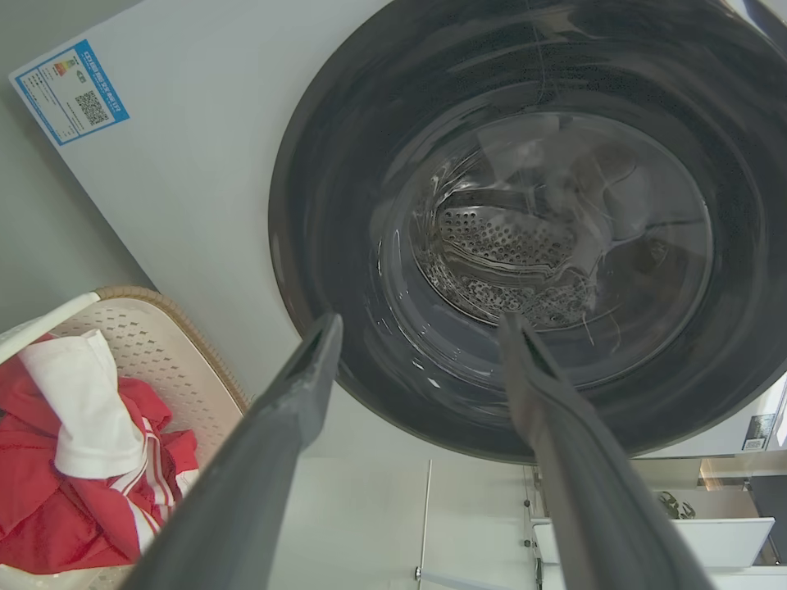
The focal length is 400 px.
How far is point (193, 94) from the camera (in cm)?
33.0
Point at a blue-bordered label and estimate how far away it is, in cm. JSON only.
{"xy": [67, 87], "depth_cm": 34.4}
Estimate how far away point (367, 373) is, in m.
0.455
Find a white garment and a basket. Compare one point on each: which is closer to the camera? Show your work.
White garment: at (71, 365), depth ≈ 34.5 cm
Basket: at (166, 355), depth ≈ 42.0 cm
Depths: 34.5 < 42.0
Closer: white garment
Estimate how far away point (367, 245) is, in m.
0.389
